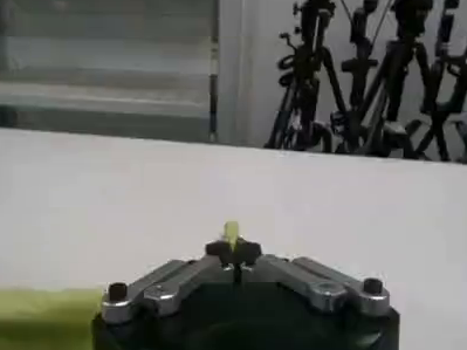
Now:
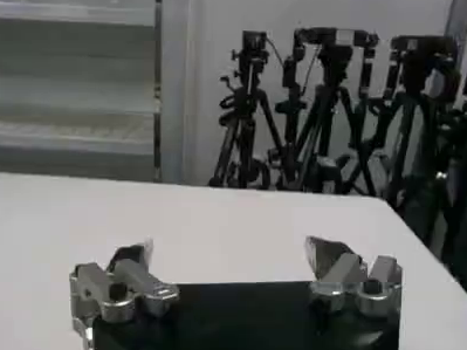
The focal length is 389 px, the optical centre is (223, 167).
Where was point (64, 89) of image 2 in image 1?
[117, 50]
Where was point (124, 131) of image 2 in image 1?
[178, 93]
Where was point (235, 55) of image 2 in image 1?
[297, 9]
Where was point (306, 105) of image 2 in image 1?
[376, 64]
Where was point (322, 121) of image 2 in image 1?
[393, 81]
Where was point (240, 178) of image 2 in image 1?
[298, 144]
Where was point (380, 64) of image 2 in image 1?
[463, 17]
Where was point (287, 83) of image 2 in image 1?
[355, 39]
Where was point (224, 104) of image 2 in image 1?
[282, 65]
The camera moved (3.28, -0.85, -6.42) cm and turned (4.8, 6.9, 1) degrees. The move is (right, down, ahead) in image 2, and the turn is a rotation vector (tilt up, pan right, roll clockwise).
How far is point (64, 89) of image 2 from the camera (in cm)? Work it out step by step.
Same point in image 1: (117, 50)
Lens distortion: small
Corrected for the turn = (117, 50) rotated by (-4.8, -6.9, -1) degrees = (66, 83)
Disparity in y = 83 − 89 = -6 px, too small to triangulate
Estimated depth ≈ 146.7 cm
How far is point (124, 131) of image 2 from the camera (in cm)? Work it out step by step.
Same point in image 1: (178, 93)
Lens distortion: small
Corrected for the turn = (178, 93) rotated by (-4.8, -6.9, -1) degrees = (129, 126)
Disparity in x = 129 − 124 = 5 px, too small to triangulate
Estimated depth ≈ 123.9 cm
